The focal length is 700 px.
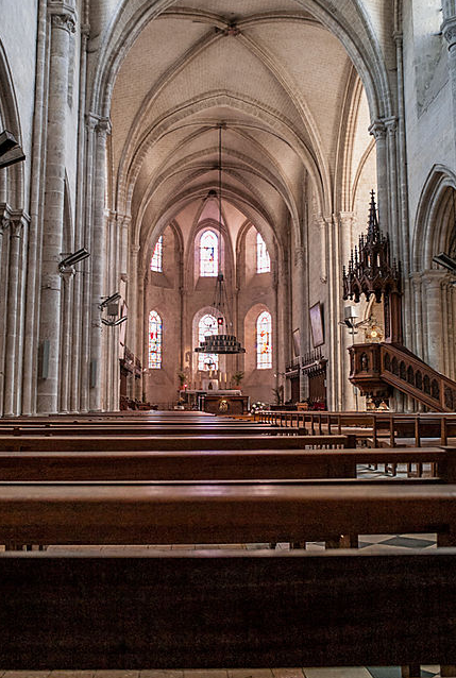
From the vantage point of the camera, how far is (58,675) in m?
2.47

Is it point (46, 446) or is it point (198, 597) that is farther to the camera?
point (46, 446)

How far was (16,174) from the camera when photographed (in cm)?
1080

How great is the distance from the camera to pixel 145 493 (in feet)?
3.75

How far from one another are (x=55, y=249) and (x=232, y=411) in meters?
12.7

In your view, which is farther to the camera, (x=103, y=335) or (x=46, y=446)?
(x=103, y=335)

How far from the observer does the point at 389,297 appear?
1654 cm

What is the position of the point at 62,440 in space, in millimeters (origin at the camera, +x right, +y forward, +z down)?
(-666, 2809, 407)

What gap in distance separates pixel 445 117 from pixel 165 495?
47.8 feet

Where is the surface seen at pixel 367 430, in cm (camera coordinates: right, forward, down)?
(182, 917, 120)

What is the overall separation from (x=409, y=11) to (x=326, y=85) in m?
6.84

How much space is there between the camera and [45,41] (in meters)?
11.7

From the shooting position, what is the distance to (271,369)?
124 feet

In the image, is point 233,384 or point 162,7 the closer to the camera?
point 162,7

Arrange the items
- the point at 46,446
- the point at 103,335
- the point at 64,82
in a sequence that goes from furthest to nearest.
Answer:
the point at 103,335 > the point at 64,82 > the point at 46,446

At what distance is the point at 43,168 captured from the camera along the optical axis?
460 inches

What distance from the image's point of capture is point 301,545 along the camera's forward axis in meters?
3.13

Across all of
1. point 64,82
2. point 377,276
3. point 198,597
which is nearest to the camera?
point 198,597

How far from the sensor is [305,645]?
0.94 meters

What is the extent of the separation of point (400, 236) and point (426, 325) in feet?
7.88

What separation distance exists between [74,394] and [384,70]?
431 inches

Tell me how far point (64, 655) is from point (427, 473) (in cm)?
737

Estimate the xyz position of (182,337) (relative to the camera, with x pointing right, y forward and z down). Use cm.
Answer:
(-254, 3878, -10)
